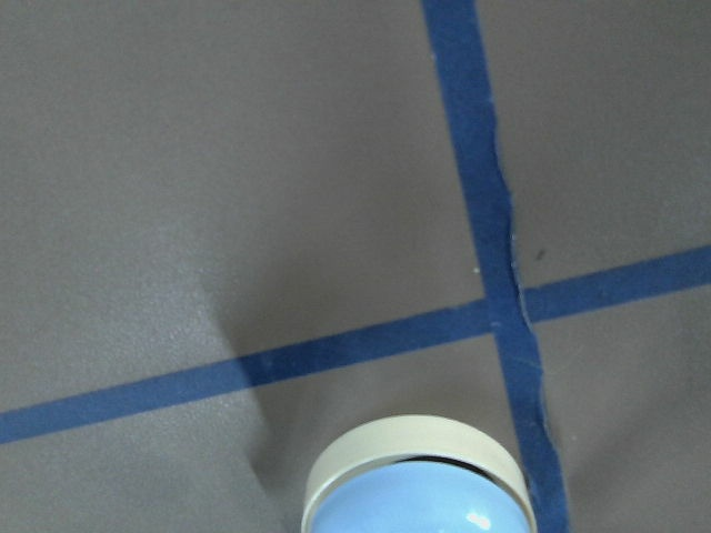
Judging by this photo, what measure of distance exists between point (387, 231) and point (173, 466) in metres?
0.102

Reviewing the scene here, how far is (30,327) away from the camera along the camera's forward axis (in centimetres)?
14.8

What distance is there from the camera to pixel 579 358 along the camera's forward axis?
0.470ft

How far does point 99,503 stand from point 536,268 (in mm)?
158

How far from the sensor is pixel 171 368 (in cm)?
15.0

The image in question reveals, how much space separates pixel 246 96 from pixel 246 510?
0.424ft

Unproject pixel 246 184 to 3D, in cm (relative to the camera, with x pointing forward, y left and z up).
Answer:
(13.2, 2.8, 2.2)

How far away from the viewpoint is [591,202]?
0.130m

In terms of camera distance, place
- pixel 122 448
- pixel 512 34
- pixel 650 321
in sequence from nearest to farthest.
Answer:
1. pixel 512 34
2. pixel 650 321
3. pixel 122 448

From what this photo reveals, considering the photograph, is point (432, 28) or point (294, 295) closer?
point (432, 28)

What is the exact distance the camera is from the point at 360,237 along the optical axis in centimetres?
13.5

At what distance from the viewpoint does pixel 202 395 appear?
153 millimetres

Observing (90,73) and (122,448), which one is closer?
(90,73)

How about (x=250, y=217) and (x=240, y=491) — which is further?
(x=240, y=491)

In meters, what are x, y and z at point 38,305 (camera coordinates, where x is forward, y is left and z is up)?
(0.145, 0.090, -0.010)

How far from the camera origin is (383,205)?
0.433ft

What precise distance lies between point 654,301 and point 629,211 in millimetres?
26

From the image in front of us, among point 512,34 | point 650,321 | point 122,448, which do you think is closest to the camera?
point 512,34

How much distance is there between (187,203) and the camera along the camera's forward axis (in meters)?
0.134

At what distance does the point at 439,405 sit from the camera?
149 millimetres

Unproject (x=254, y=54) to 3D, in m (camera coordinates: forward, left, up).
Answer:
(0.119, 0.023, 0.049)

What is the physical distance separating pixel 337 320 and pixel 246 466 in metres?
0.060

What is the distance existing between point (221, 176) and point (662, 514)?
166 millimetres
